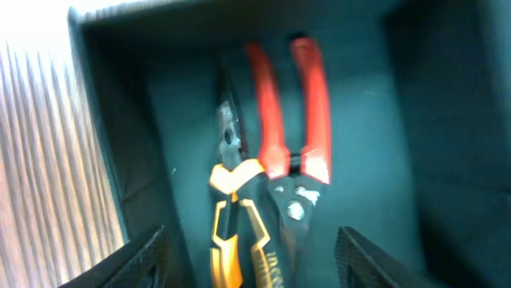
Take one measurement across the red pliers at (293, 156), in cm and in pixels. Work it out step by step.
Real span ≈ 4.8 cm
Endpoints: (259, 160), (330, 152)
Apparent span = √((330 - 259)² + (160 - 152)²) = 71 px
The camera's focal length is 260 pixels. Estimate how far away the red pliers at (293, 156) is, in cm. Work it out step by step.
Depth = focal length × real span / apparent span = 260 × 4.8 / 71 = 17.6 cm
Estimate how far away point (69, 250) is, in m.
0.183
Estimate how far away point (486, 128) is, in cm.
12.6
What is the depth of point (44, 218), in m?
0.181
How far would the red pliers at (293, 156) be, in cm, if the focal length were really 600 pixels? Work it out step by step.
Depth = focal length × real span / apparent span = 600 × 4.8 / 71 = 40.6 cm
